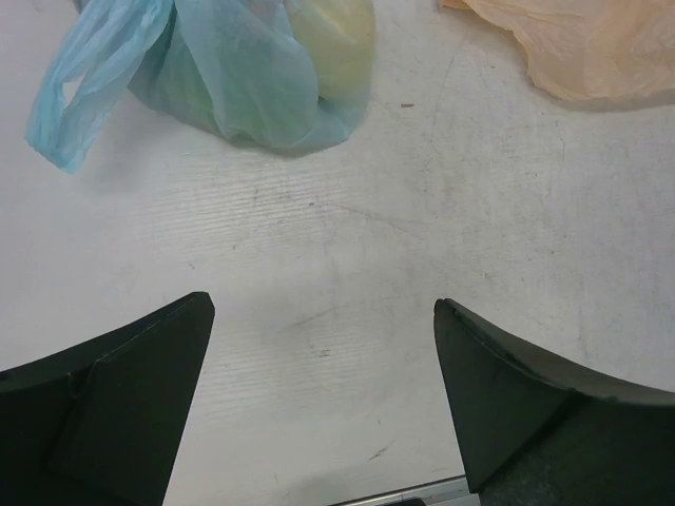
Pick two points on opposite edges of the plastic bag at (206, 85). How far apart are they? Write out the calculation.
True size ~ 21.5 cm
Opposite edges: (41, 85), (368, 85)
Size in pixels = 368 - 41 = 327 px
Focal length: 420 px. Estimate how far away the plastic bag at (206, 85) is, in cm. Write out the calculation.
Depth = focal length * true size / size in pixels = 420 * 21.5 / 327 = 27.6 cm
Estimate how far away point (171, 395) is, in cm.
11.6
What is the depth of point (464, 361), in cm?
11.5
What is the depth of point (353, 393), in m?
0.368
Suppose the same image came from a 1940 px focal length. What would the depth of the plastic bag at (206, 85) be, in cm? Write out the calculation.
Depth = focal length * true size / size in pixels = 1940 * 21.5 / 327 = 127.6 cm
